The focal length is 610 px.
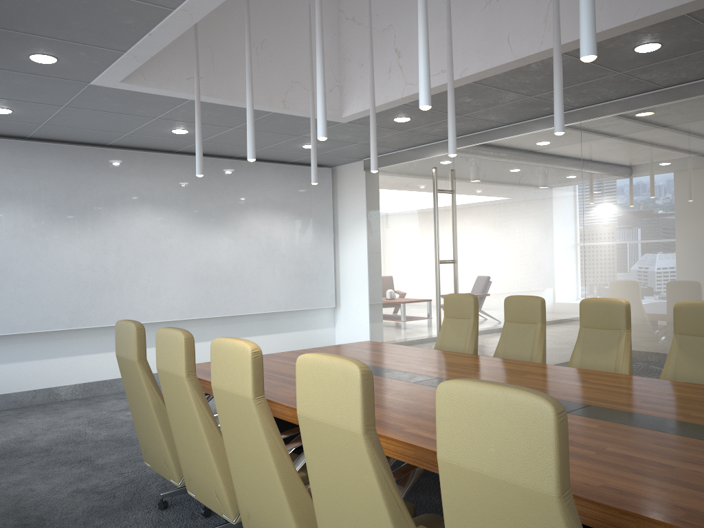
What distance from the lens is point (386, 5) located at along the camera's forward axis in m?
6.60

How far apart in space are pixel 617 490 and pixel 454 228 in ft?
21.9

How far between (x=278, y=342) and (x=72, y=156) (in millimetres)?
4337

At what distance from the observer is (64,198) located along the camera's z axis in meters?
8.13

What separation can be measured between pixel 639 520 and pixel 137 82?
17.7 ft

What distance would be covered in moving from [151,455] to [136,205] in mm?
5096

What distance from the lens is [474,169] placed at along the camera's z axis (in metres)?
8.47

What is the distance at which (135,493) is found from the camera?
4780mm

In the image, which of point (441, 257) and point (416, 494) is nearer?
point (416, 494)

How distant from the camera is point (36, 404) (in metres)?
8.06

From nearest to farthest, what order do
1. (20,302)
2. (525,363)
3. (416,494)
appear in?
(416,494) < (525,363) < (20,302)

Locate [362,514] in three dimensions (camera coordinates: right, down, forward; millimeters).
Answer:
(41, 973, 2367)

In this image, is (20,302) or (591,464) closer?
(591,464)

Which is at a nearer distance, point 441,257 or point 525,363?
point 525,363

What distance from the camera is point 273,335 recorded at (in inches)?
407

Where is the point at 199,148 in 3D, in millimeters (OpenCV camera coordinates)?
(-1448, -1090, 5773)

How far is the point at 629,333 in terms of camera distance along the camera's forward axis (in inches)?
198

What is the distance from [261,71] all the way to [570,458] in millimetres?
5281

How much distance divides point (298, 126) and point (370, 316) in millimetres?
3814

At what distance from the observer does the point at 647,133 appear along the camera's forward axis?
658 cm

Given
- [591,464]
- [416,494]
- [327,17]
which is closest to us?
[591,464]

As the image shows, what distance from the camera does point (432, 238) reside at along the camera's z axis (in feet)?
29.9

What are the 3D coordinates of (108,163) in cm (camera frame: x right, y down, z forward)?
(-339, -140, 848)
